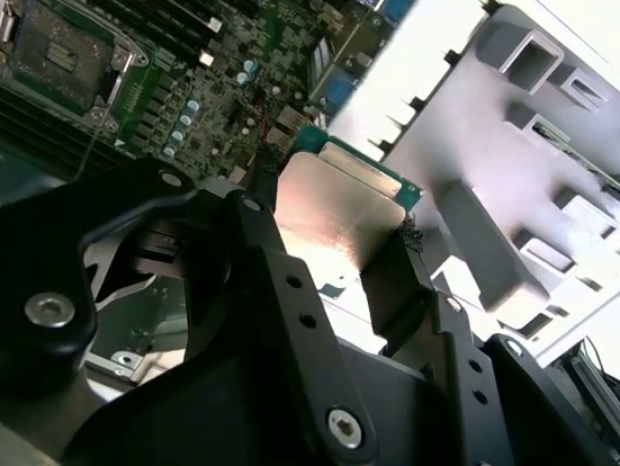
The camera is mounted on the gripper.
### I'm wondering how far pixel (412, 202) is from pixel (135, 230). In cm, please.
8.5 centimetres.

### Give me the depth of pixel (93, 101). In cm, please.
31.5 centimetres.

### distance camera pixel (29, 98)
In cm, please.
31.3 centimetres.

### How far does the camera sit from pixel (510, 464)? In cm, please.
7.2 centimetres.

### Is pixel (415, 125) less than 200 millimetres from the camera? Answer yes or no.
No.

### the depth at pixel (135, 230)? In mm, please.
96 millimetres.

